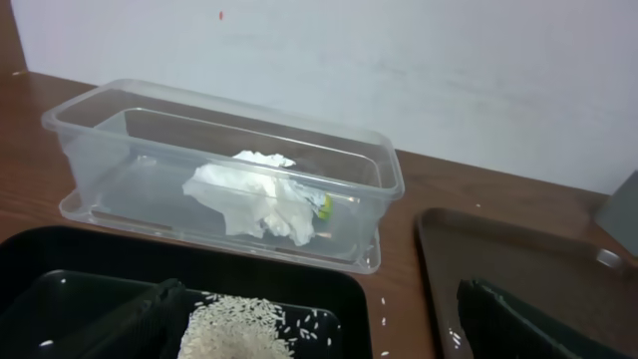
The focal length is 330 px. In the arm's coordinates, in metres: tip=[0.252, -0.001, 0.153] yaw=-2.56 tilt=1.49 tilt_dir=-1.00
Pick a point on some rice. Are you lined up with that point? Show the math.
Rice: pixel (239, 329)
Spot straight below the gripper: below the image
Error right in the image ≈ -0.028 m
Error up in the image ≈ 0.092 m
Image right, in the arm's axes = (cos(yaw), sin(yaw)) = (cos(-2.56), sin(-2.56)) = (-0.836, -0.549)
Image up, in the arm's axes = (-sin(yaw), cos(yaw)) = (0.549, -0.836)
Move = error right × image right + error up × image up = -0.028 × (-0.836, -0.549) + 0.092 × (0.549, -0.836) = (0.074, -0.062) m
New position = tip + move = (0.252, -0.001) + (0.074, -0.062) = (0.326, -0.063) m
Length of the move = √(0.074² + (-0.062)²) = 0.097 m
Lined up (within 0.02 m)? 0.097 ≥ 0.02, so no
